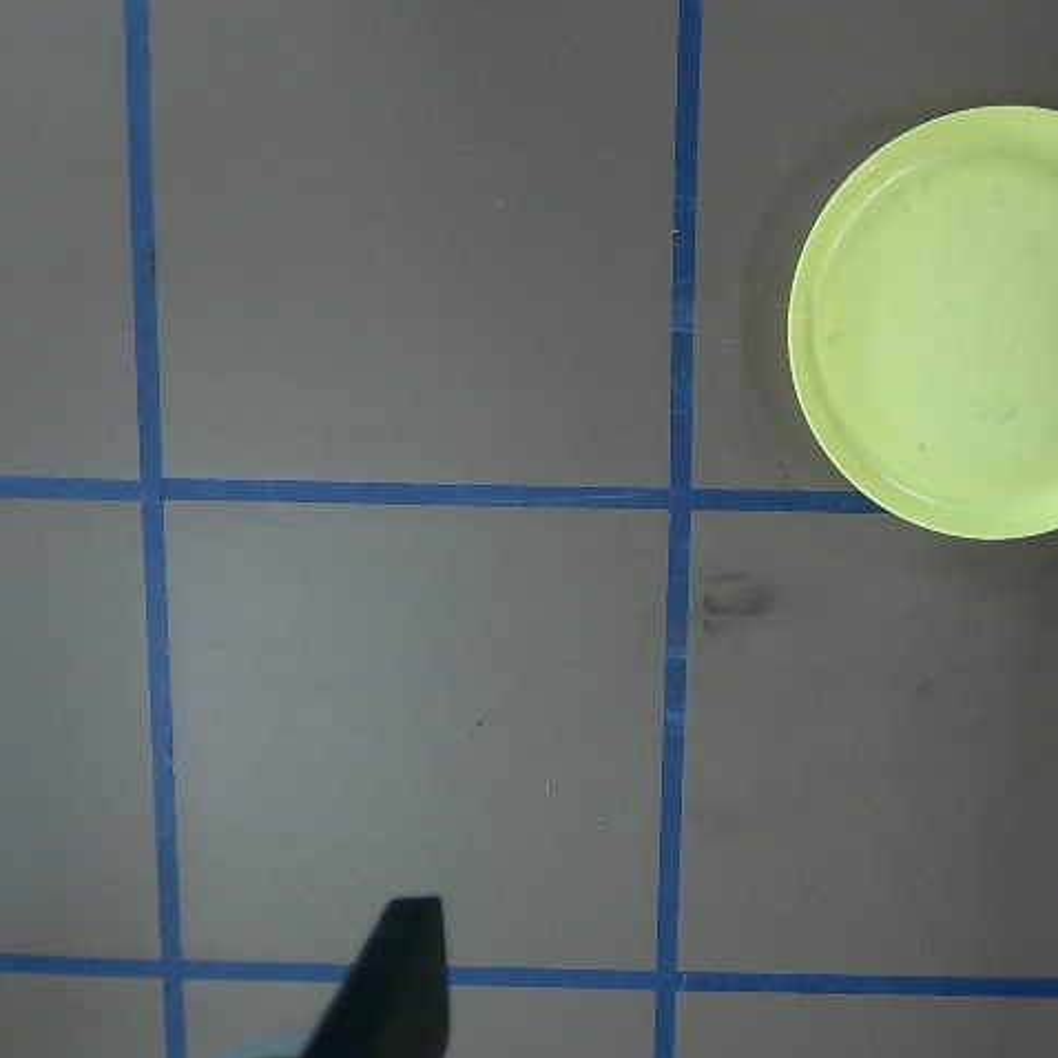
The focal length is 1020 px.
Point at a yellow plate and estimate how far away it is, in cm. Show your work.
Location: (1001, 330)
Opposite edges: (1000, 107), (1000, 536)
Span in pixels = 536 − 107 = 429 px
True span ≈ 18.5 cm
Depth = focal length × true span ÷ span in pixels = 1020 × 18.5 ÷ 429 = 44.0 cm
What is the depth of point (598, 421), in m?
0.47
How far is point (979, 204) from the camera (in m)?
0.45
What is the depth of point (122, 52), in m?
0.45
